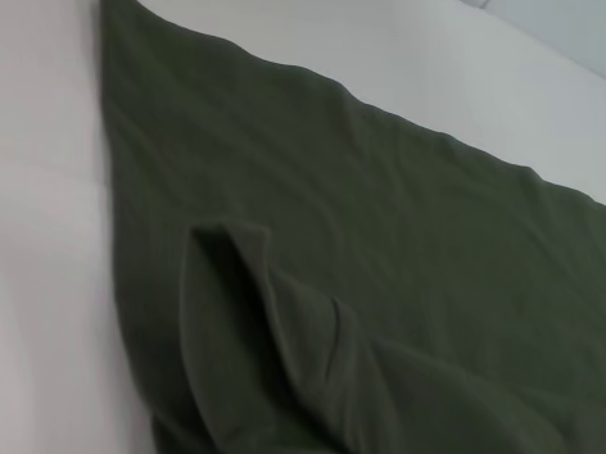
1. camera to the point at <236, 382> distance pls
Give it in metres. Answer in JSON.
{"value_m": 0.288}
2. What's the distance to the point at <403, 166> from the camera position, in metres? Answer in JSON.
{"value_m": 0.498}
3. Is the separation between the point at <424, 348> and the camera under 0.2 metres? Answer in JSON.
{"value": false}
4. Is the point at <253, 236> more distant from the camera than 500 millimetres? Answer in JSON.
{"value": false}
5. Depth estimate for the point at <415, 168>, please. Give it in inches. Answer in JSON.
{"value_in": 19.9}
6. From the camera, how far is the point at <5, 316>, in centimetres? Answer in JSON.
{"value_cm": 25.7}
